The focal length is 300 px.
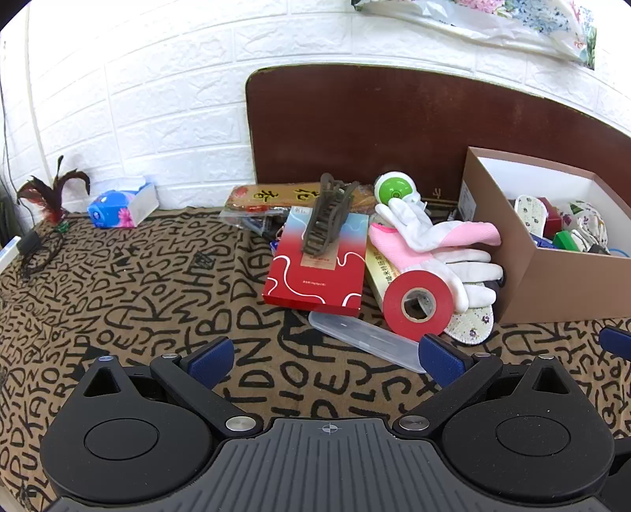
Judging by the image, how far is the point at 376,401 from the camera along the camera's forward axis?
246 millimetres

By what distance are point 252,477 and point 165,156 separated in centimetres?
61.6

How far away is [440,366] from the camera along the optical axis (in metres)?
0.113

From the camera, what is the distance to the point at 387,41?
1.167 ft

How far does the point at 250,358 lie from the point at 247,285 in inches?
4.05

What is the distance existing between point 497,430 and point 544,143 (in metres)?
0.554

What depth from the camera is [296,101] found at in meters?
0.419

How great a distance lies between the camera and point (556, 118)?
1.158ft

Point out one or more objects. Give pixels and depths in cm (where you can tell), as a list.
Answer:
- green-and-white gadget (394,191): 41.5 cm
- tissue pack (122,206): 46.5 cm
- red tape roll (416,305): 33.6 cm
- floral insole (471,325): 28.6 cm
- clear plastic case (366,340)
- brown cardboard box (560,287): 25.5 cm

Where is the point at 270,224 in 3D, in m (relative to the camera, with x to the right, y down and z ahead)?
(-0.083, -0.064, 0.417)

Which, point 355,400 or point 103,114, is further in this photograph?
point 103,114

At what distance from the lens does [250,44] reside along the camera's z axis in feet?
1.205

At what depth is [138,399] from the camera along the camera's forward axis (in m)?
0.062

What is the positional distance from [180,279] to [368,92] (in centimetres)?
39.8

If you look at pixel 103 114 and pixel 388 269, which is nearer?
pixel 388 269

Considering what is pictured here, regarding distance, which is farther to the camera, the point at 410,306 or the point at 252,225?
the point at 252,225

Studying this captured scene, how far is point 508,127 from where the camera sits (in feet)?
1.278

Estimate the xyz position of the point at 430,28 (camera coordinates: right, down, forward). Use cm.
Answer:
(16.3, -38.2, 32.8)
